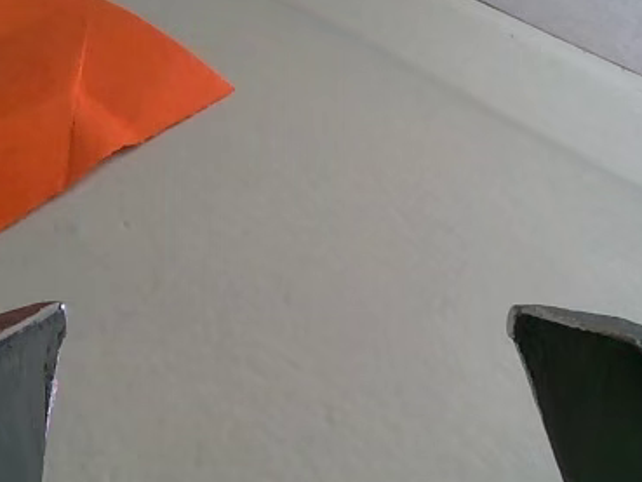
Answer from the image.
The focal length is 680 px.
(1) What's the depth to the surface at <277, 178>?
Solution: Around 19.8 cm.
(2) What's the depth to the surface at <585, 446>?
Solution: Around 8.9 cm.
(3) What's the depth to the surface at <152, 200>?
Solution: Around 18.5 cm.
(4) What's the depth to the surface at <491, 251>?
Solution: Around 19.4 cm.
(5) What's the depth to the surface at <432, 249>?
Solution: Around 19.2 cm.
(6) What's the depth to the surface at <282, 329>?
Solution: Around 17.0 cm.
